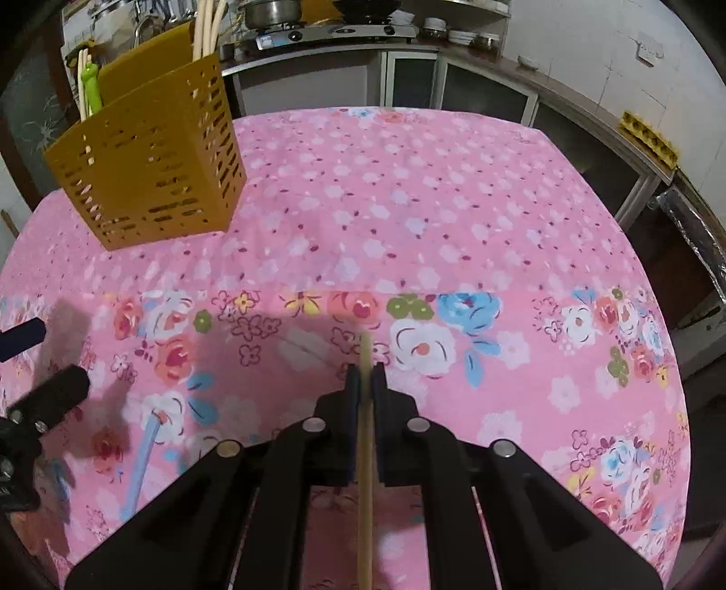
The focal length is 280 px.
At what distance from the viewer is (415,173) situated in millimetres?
230

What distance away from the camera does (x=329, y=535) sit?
0.097 meters

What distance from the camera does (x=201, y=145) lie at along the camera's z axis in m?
0.139

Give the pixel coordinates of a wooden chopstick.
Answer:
(365, 476)

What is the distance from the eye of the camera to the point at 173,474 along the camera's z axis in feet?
0.342

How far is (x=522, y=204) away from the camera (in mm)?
218

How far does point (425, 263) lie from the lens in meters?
0.178

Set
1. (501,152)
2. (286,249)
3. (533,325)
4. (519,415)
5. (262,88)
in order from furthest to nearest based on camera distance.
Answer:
(262,88) → (501,152) → (286,249) → (533,325) → (519,415)

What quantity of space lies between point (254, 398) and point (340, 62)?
1.219 meters

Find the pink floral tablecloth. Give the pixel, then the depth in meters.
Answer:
(408,203), 0.208 meters

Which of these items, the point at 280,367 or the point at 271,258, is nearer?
the point at 280,367

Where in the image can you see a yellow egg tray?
(649, 135)

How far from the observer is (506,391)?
5.32 inches

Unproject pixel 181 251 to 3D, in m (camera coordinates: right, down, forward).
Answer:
(-0.142, -0.037, 0.183)

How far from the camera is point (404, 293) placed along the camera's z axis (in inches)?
6.55

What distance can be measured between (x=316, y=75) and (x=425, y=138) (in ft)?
3.085

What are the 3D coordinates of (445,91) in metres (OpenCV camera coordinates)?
(0.391, -0.985, 1.026)

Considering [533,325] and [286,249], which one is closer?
[533,325]

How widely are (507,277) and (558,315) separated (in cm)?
4.7

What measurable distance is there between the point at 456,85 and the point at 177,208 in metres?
1.331
